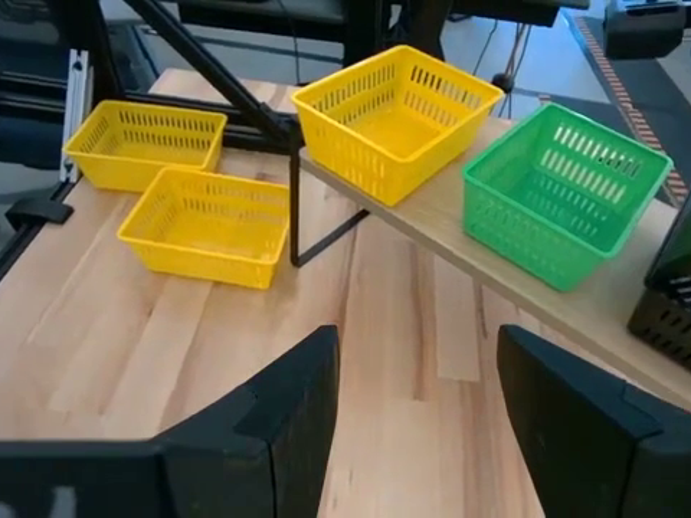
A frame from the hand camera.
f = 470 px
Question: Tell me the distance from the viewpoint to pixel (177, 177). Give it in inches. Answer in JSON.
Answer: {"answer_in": 20.3}

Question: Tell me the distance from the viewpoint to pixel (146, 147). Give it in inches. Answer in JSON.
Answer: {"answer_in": 24.2}

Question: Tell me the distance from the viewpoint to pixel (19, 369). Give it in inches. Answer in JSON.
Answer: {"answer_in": 16.2}

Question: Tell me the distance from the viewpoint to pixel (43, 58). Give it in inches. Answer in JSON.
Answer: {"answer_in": 52.0}

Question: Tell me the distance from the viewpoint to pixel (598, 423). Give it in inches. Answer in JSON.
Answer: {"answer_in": 2.6}

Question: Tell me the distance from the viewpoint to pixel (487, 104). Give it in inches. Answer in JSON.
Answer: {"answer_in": 14.8}

